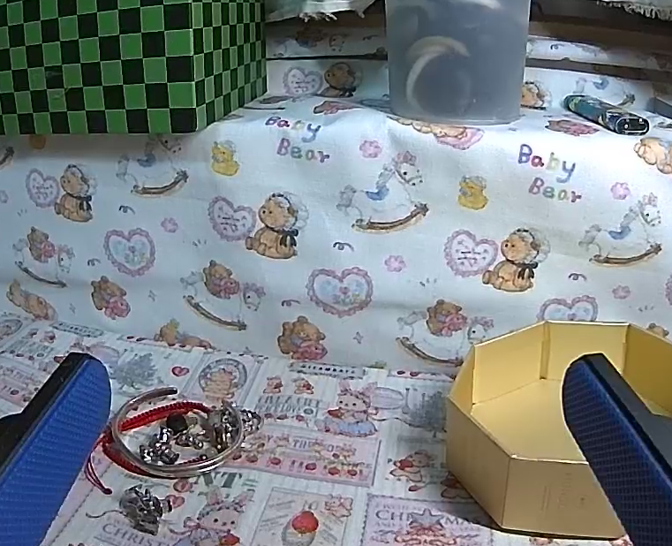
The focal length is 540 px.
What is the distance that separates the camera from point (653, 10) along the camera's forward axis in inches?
9.89

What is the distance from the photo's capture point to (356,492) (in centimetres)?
22.9

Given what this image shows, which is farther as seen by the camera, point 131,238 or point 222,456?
point 131,238

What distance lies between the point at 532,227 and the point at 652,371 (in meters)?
0.104

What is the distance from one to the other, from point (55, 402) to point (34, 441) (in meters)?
0.010

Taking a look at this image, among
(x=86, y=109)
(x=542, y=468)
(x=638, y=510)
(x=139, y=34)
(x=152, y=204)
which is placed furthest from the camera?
(x=152, y=204)

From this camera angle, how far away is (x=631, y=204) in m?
0.249

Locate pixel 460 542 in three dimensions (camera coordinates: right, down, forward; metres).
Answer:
(0.050, 0.112, 0.199)

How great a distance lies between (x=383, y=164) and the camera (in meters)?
0.272

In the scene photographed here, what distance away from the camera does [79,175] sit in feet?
0.988

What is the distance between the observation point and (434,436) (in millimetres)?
266

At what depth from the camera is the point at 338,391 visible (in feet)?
0.973

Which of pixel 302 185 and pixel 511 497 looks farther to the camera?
pixel 302 185

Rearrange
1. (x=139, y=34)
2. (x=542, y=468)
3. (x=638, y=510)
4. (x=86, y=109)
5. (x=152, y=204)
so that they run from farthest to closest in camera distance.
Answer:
(x=152, y=204), (x=86, y=109), (x=139, y=34), (x=542, y=468), (x=638, y=510)

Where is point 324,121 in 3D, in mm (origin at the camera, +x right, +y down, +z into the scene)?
(-6, -79, 274)

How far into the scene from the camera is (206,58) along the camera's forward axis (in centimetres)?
25.8

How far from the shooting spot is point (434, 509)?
0.715ft

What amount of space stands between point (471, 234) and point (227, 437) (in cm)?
16.4

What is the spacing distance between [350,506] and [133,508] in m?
0.094

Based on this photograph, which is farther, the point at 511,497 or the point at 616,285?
the point at 616,285

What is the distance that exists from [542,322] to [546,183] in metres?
0.078

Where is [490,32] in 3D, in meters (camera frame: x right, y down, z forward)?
(0.080, -0.122, 0.251)
